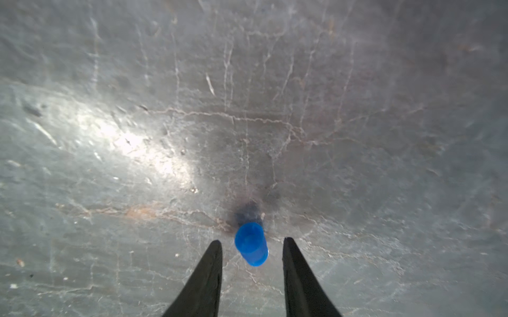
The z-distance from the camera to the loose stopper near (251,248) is 3.7 inches.
